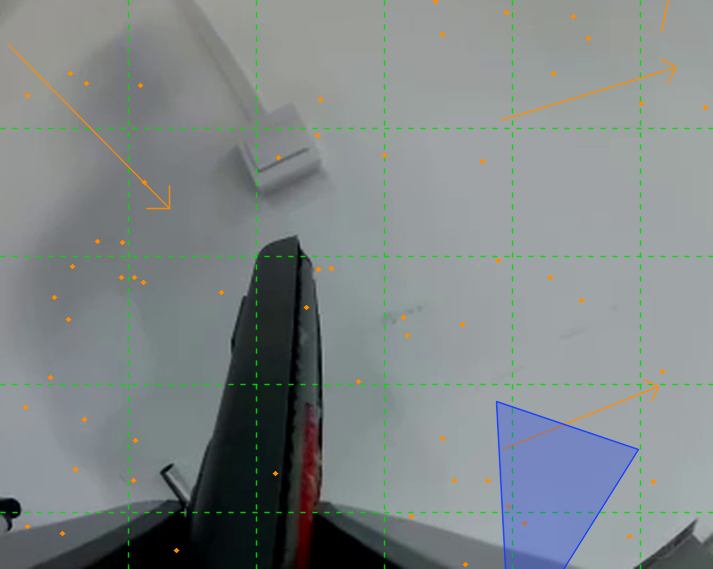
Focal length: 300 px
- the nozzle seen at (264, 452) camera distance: 81mm.
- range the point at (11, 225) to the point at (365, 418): 762mm.
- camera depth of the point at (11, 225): 356mm.
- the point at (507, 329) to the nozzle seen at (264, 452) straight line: 491mm.
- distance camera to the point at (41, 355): 373mm.
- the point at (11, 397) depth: 356mm.
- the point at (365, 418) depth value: 466mm.
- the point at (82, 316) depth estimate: 389mm.
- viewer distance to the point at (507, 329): 492mm.
